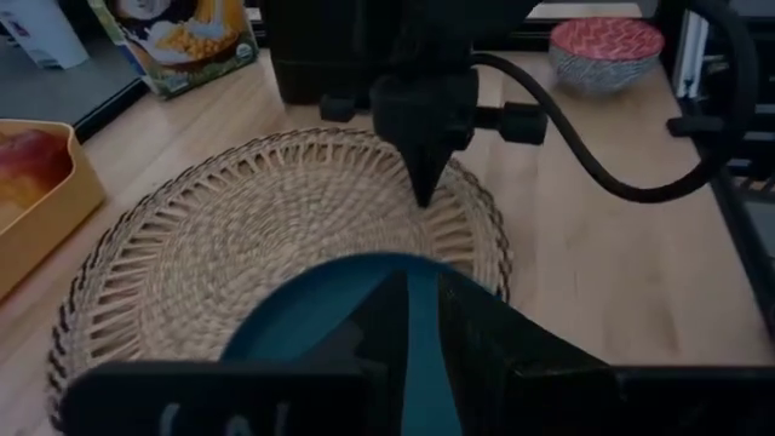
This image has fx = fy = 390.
Can you tell how far the placemat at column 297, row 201 is from the camera? Tell me briefly.
Looks like 38.9 centimetres.
Right or left: which way to slide the gripper toward the placemat? Tell me briefly.
From what I can see, left.
